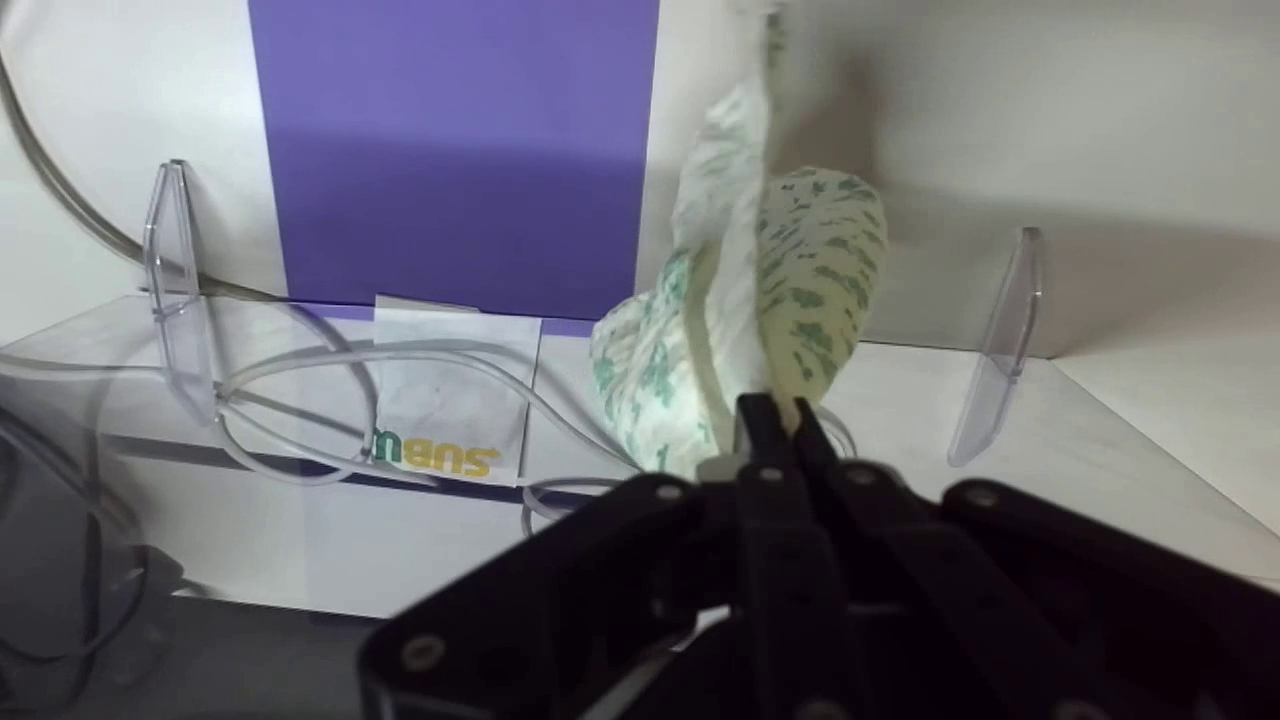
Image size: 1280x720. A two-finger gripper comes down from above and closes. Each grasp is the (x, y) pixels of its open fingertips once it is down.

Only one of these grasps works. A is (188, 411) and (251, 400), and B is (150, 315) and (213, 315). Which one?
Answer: B

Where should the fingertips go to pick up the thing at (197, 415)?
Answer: [[147, 317], [217, 313]]

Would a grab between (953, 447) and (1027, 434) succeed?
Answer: No

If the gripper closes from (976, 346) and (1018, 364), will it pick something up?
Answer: Yes

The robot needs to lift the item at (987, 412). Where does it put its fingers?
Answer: [[956, 368], [1030, 365]]

